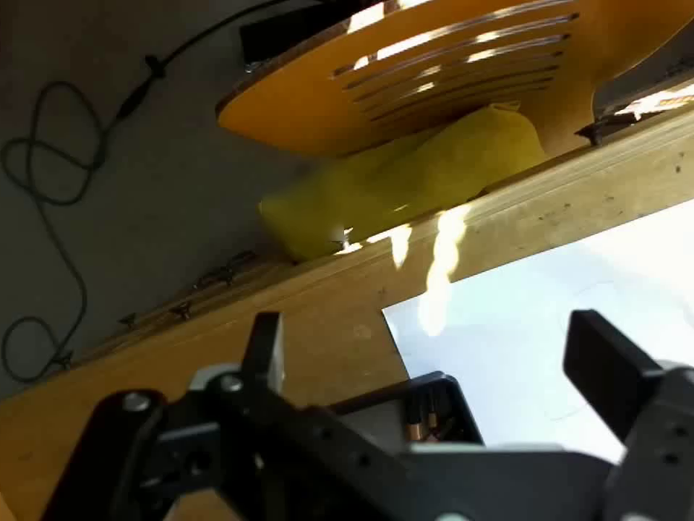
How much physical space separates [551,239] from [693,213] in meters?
0.109

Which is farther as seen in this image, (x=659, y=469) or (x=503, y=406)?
(x=503, y=406)

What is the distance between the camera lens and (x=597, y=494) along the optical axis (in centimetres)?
8.7

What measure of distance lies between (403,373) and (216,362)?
0.187 metres

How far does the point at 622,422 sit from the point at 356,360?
1.245ft

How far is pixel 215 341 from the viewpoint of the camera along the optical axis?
527mm

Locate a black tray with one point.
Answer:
(464, 409)

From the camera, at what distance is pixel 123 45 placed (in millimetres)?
1298

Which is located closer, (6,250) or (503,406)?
(503,406)

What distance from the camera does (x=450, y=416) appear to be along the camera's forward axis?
491 millimetres

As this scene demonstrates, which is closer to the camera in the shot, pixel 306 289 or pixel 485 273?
pixel 485 273

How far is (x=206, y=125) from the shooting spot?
4.293 ft

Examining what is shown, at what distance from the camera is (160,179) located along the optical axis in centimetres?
135.1

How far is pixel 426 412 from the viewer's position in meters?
0.493

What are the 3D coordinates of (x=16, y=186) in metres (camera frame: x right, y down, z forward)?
(-0.898, -0.201, 1.411)

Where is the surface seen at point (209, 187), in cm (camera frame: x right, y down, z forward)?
(-35.0, -18.5, 133.6)

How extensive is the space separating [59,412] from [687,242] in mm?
632

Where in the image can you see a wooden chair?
(426, 79)

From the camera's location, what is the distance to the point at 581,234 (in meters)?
0.452
